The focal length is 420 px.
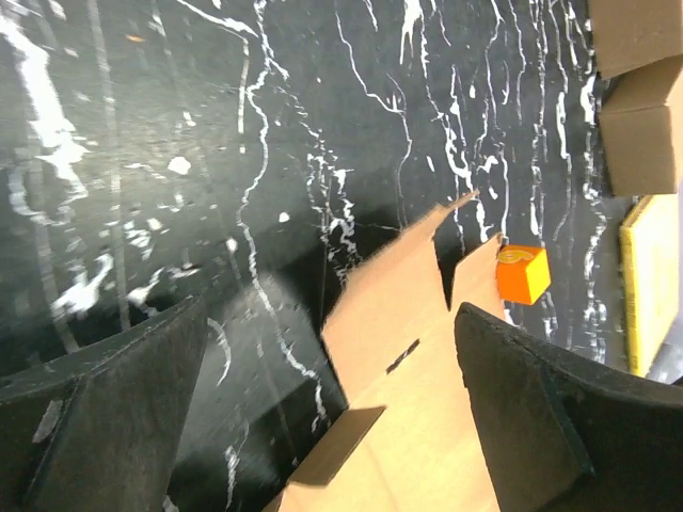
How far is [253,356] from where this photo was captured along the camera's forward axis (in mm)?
182

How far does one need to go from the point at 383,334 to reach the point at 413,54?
151 millimetres

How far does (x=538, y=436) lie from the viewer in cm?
8.8

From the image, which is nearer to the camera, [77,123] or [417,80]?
[77,123]

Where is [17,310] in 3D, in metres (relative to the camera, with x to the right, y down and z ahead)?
(-0.098, 0.016, 0.128)

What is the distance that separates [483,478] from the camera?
0.32 metres

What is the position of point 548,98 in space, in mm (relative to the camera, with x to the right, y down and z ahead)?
(164, -122, 317)

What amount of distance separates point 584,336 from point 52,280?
0.45 metres

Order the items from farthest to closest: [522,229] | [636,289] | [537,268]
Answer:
[636,289] > [522,229] > [537,268]

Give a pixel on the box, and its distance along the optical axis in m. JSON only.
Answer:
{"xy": [411, 352], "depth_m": 0.248}

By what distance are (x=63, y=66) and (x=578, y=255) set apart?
408mm

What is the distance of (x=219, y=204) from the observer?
0.16 metres

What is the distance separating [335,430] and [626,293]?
429 millimetres

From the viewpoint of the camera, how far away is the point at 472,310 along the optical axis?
0.13 metres

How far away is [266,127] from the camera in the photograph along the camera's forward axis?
0.568 ft

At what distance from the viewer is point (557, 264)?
1.180 feet

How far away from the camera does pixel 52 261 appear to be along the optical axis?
0.433 feet

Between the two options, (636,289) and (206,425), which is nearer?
(206,425)
